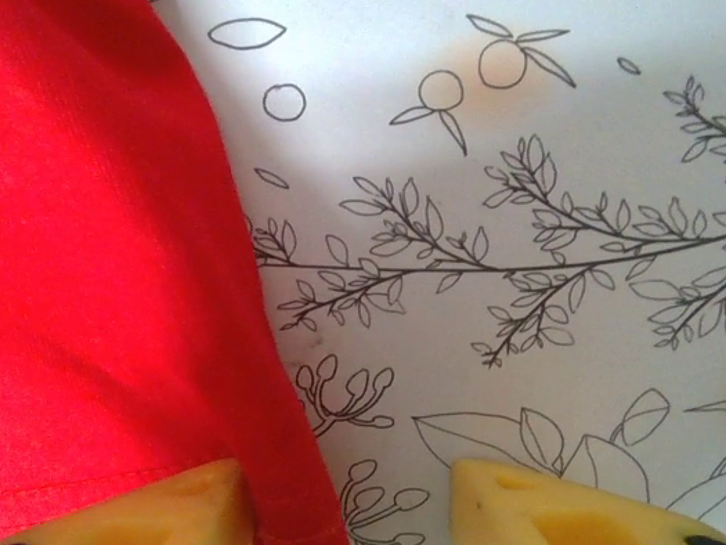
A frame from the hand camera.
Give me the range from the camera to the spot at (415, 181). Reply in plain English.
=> 8.0 centimetres from the camera.
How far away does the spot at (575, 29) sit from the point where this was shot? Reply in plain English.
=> Somewhere near 7.3 centimetres.
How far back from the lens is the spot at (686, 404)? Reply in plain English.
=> I'd estimate 8.4 centimetres.
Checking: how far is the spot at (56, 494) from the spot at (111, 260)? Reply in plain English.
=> 4.9 centimetres or so.
